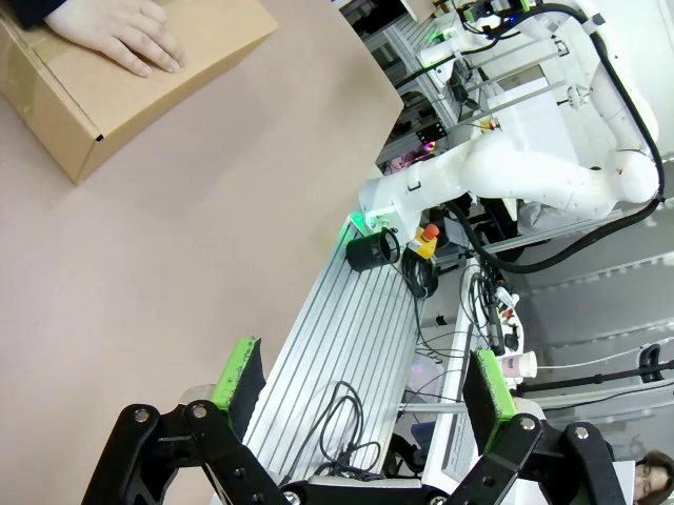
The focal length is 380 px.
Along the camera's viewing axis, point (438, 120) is 182.7 centimeters out.
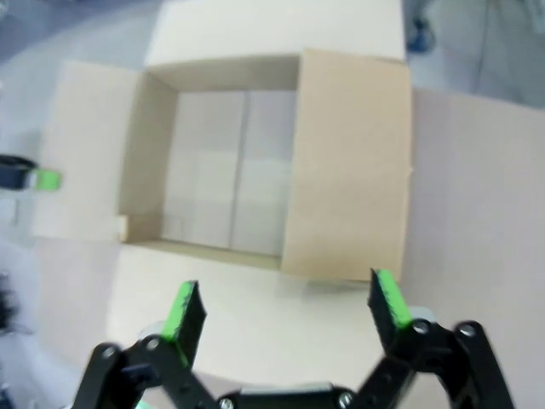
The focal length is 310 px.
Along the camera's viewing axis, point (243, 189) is 45.0 centimeters out.
